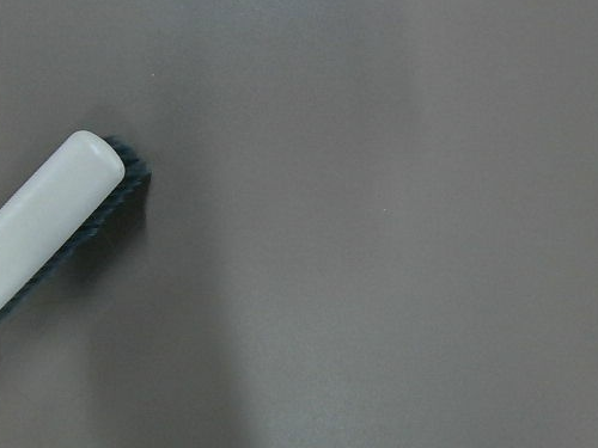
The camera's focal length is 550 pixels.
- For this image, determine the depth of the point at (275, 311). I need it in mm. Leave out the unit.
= 364
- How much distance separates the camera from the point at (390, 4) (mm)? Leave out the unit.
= 357
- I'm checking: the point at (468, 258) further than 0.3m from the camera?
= yep
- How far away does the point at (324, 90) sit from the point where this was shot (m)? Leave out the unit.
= 0.358
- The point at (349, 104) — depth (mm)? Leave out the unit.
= 359
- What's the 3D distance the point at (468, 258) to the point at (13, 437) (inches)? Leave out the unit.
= 12.6
